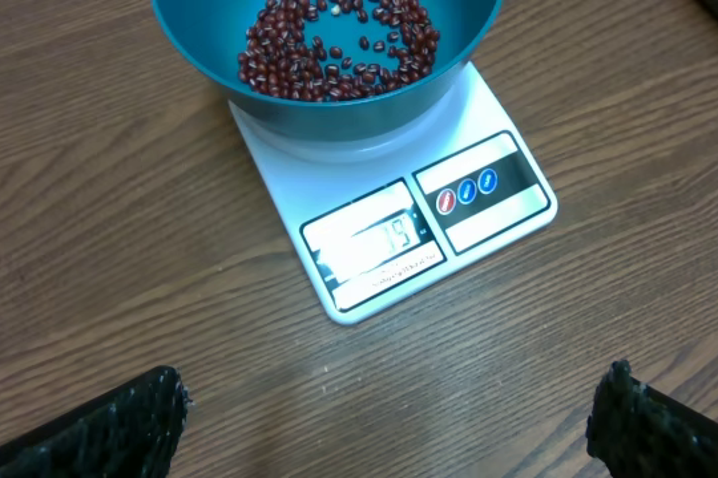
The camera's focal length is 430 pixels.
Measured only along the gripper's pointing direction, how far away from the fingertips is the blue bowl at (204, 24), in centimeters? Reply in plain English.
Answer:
The fingertips would draw even with the blue bowl at (204, 24) after a forward move of 17.7 cm.
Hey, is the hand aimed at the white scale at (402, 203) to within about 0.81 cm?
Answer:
no
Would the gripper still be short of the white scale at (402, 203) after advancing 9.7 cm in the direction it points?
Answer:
yes
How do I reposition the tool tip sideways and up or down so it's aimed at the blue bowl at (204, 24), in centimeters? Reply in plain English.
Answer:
Relative to where the gripper currently aims, the blue bowl at (204, 24) lies 9.9 cm left and 7.5 cm up.
